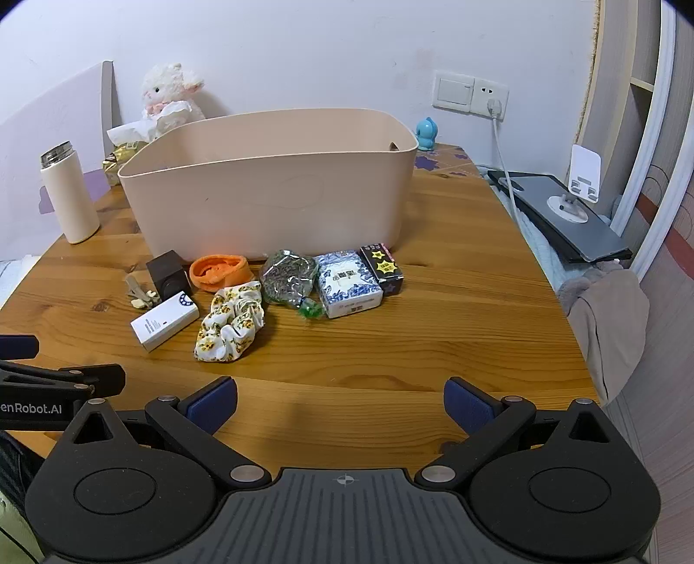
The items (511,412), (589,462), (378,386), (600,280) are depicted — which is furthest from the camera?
(600,280)

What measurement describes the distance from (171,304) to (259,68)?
590mm

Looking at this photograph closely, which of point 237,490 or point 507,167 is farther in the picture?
point 507,167

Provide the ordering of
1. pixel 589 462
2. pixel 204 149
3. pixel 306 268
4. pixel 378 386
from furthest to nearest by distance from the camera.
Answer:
pixel 204 149 → pixel 306 268 → pixel 378 386 → pixel 589 462

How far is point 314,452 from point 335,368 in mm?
67

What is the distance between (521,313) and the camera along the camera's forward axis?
11.05 inches

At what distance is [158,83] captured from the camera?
0.47 m

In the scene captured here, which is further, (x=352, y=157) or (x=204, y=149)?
(x=204, y=149)

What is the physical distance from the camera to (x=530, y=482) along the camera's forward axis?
5.0cm

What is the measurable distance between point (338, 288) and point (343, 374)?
0.237 feet

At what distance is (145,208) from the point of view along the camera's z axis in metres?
0.25

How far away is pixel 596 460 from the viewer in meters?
0.05

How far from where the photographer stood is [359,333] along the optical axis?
10.27 inches

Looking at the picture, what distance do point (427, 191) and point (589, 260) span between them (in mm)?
310

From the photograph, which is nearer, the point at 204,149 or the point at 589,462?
the point at 589,462

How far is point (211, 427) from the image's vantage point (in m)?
0.10

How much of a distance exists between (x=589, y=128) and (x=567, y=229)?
0.35 meters

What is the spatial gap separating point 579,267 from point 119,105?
1.11m

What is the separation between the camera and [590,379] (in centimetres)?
22.4

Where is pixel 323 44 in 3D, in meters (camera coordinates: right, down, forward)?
(-0.050, -0.540, 0.511)

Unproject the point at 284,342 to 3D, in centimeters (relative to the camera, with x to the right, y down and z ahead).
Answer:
(-5.0, 3.0, 25.2)

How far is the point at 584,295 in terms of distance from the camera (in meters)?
0.41

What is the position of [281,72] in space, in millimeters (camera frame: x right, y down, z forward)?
(-143, -500, 556)
